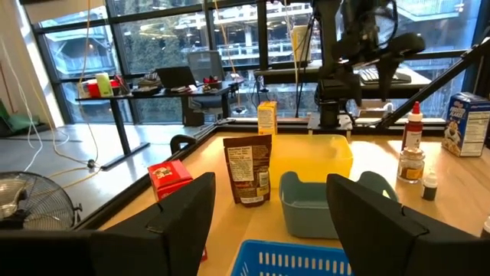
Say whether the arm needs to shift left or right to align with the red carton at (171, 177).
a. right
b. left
b
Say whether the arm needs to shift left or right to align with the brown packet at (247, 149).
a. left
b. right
a
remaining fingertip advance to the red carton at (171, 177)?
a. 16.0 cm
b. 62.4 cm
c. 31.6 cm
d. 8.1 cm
a
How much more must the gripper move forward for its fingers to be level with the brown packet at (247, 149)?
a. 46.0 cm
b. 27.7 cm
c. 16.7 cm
b
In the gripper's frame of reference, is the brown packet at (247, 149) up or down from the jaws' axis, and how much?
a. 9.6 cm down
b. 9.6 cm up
a
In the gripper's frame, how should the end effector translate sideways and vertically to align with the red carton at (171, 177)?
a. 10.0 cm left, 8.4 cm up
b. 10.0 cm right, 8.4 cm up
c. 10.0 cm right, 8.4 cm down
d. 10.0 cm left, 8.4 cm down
d
